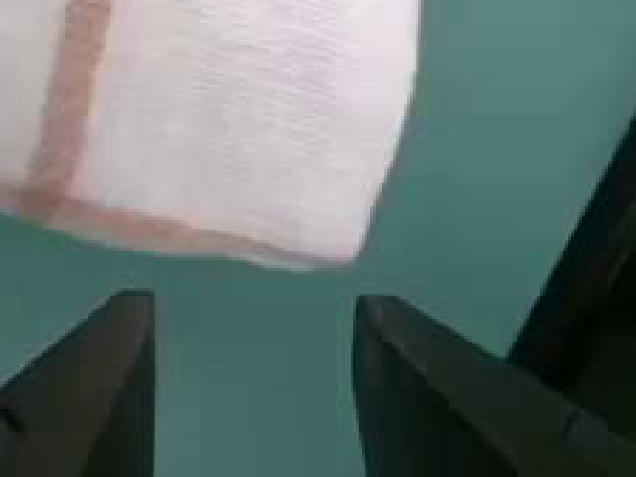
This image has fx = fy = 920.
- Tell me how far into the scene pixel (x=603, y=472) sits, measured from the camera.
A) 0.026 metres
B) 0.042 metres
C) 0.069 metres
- C
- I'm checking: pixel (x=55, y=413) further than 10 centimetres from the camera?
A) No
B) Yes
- A
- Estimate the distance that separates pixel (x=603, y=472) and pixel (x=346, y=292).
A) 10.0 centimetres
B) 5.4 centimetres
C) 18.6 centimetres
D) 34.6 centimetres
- A
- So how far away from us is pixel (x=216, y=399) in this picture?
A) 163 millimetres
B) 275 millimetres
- A
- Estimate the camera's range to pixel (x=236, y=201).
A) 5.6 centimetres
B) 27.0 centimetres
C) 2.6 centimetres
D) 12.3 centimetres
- D
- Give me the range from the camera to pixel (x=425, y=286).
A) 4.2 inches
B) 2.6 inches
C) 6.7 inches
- C
